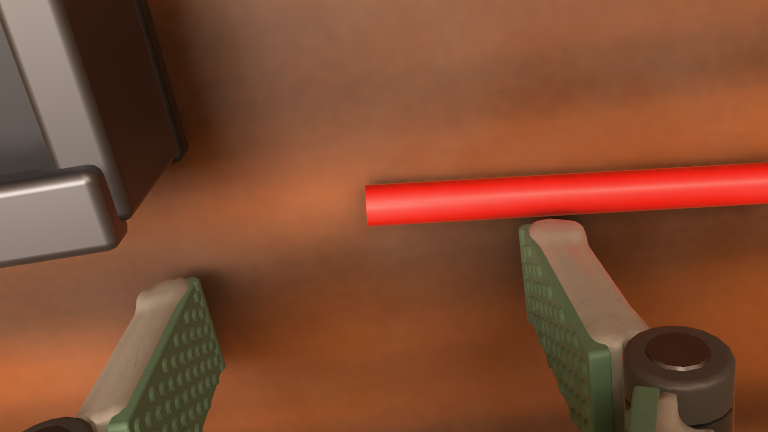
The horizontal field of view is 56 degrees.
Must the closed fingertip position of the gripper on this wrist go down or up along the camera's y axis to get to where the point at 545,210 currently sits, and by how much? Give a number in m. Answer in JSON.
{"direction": "up", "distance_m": 0.023}

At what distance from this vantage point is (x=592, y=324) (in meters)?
0.119

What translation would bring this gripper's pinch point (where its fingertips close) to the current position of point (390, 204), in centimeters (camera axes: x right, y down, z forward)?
(0.5, -2.4, -0.4)

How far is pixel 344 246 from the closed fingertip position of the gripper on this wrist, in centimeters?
1.9

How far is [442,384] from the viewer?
183 mm

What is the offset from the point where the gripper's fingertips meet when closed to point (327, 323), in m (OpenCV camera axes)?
(-0.010, 0.004, 0.018)

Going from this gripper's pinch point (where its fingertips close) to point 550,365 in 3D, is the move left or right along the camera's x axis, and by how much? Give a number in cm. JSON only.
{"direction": "right", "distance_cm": 3.7}

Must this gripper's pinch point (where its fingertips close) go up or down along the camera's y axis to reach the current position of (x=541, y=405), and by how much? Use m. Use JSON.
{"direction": "down", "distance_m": 0.027}

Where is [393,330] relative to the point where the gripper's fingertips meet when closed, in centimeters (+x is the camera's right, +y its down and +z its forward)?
(0.6, 0.6, 1.9)

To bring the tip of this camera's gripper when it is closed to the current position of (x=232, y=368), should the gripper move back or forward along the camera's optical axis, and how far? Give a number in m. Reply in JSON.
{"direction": "forward", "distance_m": 0.022}

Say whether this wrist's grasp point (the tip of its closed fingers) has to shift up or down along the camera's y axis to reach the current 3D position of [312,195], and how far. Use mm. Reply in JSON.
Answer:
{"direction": "up", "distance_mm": 27}

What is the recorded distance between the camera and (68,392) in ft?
0.593

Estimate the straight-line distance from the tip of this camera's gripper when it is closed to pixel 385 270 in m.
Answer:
0.016

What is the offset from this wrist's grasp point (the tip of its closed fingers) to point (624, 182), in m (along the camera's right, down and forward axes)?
(0.055, -0.029, -0.003)

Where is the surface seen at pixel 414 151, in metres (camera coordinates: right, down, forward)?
(0.007, -0.014, 0.158)

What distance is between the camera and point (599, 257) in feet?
0.555

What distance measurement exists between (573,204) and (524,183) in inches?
0.44

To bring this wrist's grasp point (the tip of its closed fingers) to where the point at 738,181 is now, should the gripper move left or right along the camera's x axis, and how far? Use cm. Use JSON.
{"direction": "right", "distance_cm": 7.9}

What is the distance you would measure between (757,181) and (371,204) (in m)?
0.082
